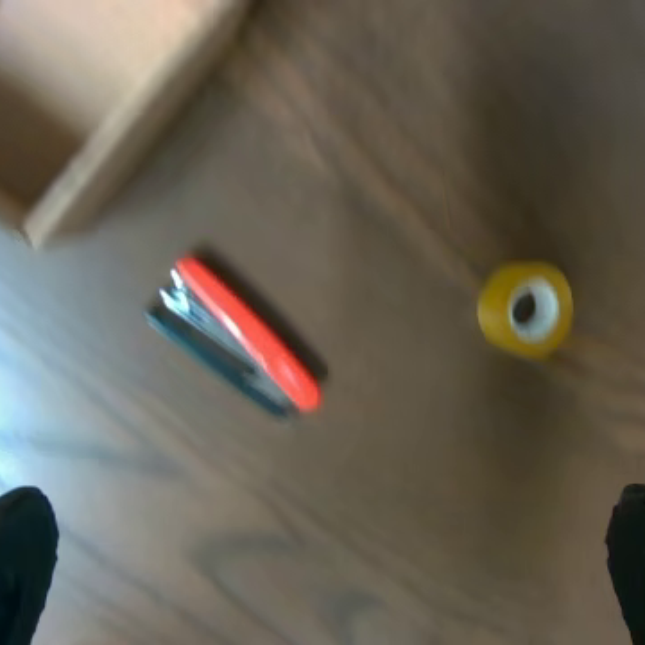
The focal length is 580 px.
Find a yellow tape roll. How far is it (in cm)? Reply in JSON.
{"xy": [525, 298], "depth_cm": 36.1}
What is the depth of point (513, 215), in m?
0.35
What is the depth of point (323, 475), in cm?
34.8
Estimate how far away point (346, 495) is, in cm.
35.4
